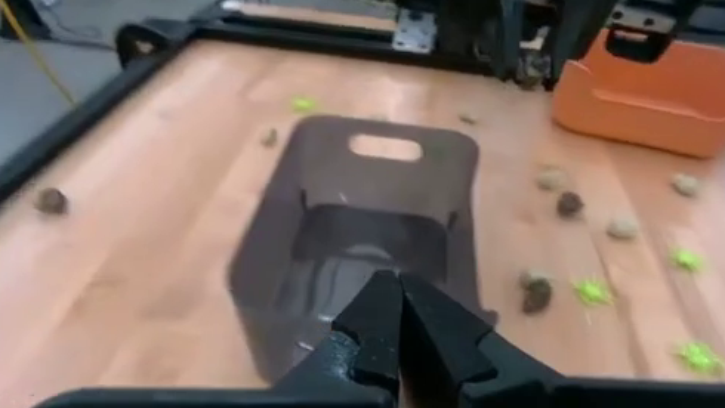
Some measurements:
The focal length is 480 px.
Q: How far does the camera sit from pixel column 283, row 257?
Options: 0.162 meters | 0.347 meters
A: 0.347 meters
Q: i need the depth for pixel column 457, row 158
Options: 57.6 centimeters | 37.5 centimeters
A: 37.5 centimeters
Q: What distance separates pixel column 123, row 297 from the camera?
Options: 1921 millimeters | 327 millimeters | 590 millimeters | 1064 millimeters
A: 327 millimeters
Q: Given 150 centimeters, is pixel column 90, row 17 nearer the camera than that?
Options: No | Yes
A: No
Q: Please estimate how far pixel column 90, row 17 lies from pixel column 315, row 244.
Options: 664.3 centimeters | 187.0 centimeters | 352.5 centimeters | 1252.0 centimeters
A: 352.5 centimeters
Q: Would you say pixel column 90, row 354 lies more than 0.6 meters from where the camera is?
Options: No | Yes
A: No
